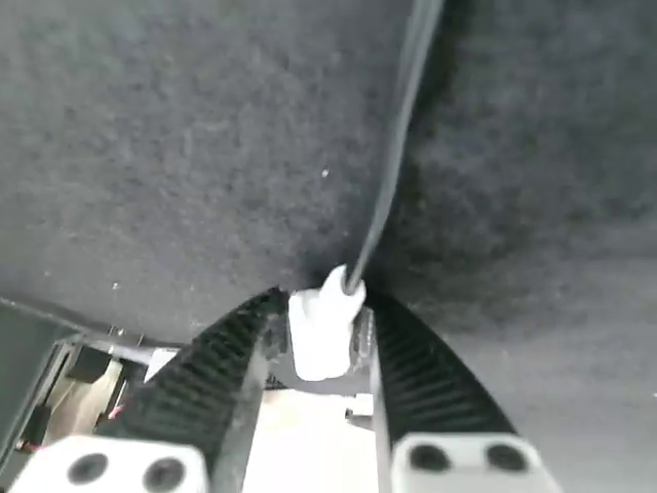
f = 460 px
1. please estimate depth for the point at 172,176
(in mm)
It's about 100 mm away.
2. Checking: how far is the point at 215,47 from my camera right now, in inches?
It's roughly 2.7 in from the lens.
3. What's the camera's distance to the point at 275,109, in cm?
Looks like 7.7 cm.
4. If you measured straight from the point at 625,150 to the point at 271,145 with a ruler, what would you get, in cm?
approx 5.7 cm
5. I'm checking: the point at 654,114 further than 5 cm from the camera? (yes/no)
Yes.
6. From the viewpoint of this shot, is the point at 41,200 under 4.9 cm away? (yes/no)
No.
